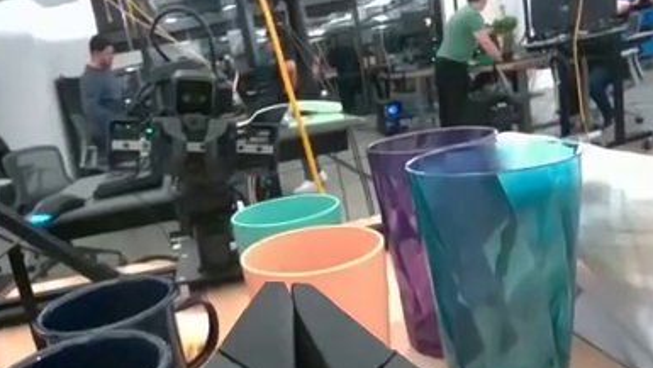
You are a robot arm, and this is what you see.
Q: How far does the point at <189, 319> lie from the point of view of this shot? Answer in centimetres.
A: The depth is 65.0 centimetres.
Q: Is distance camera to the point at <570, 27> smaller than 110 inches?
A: no
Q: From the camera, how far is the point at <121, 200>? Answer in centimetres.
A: Its depth is about 116.0 centimetres.
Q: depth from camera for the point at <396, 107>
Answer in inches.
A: Looks like 241.6 inches.
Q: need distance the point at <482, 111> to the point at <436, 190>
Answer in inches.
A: Around 205.2 inches, point to point.
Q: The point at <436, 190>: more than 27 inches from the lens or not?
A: no
